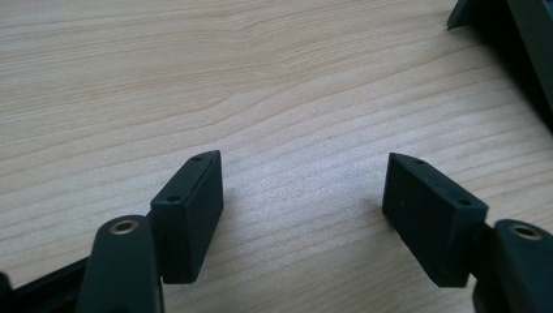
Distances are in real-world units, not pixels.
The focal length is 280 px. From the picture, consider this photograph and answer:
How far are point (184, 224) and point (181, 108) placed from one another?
7.8 cm

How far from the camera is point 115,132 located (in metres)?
0.124

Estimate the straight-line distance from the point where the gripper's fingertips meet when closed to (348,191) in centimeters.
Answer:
2.0

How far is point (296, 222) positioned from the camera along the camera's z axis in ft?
0.345

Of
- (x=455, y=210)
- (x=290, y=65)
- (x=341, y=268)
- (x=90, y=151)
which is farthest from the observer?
(x=290, y=65)

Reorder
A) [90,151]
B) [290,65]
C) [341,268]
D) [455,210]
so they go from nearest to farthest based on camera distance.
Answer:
[455,210]
[341,268]
[90,151]
[290,65]

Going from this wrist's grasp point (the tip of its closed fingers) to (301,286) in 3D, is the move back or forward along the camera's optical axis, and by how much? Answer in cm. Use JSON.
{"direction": "back", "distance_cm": 1.9}

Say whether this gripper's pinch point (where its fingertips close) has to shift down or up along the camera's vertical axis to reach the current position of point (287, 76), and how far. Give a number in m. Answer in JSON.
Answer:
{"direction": "up", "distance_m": 0.048}

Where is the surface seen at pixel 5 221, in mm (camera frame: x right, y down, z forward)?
(-100, 24, 104)

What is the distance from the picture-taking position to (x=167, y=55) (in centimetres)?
14.9

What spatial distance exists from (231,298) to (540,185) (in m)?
0.127

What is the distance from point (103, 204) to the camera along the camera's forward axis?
0.354 ft

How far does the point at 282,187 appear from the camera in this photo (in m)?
0.112

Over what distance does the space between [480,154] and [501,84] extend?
1.86 inches

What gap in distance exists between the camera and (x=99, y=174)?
11.4 cm

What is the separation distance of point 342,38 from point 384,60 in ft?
0.087

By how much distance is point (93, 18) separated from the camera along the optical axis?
0.163 m

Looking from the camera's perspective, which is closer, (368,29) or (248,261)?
(248,261)

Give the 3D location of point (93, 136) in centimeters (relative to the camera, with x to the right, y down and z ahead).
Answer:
(-8.0, -0.9, 12.3)

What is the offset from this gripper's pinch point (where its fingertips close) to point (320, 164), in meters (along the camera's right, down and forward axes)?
(0.008, -0.004, 0.004)

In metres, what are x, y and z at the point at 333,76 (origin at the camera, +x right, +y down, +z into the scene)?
(0.028, -0.040, 0.142)

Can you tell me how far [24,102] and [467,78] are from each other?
21.5cm

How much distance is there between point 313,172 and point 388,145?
3.5 centimetres

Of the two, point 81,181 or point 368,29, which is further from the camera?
point 368,29

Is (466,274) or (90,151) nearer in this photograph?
(466,274)

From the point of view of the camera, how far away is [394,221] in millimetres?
94

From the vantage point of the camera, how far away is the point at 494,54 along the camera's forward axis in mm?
150
